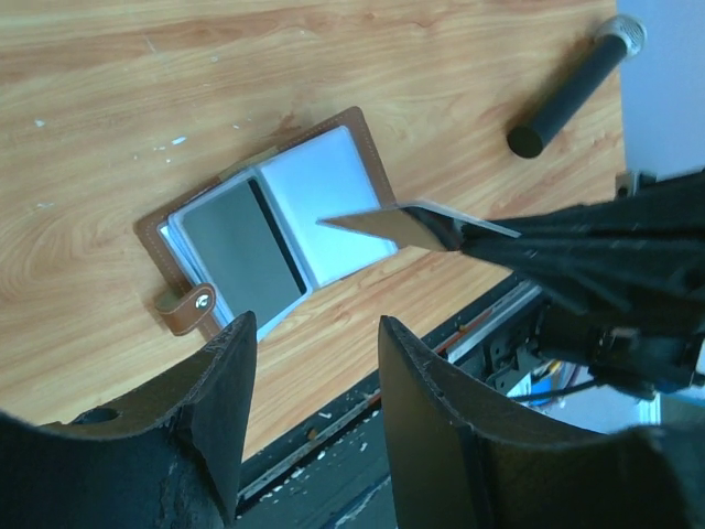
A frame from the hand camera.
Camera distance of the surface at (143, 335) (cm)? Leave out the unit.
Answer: 26.6
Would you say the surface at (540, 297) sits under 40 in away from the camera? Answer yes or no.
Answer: Yes
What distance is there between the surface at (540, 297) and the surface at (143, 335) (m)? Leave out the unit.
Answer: 0.416
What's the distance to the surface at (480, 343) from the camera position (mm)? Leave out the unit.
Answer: 483
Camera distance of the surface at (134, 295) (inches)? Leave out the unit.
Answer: 10.3
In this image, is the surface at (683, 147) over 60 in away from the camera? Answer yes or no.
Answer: No
